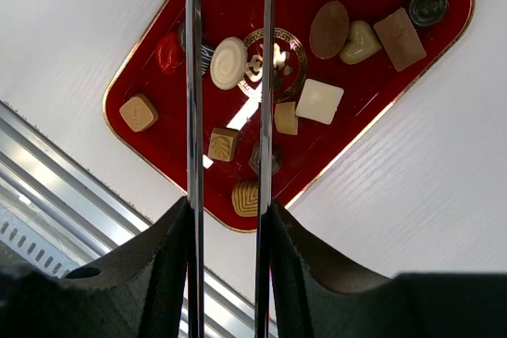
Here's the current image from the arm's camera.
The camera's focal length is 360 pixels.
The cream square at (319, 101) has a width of 2.7 centimeters.
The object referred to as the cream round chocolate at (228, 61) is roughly 3.8 centimeters long.
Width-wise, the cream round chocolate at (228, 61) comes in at 2.6 centimeters.
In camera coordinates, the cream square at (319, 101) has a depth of 25.6 centimeters.
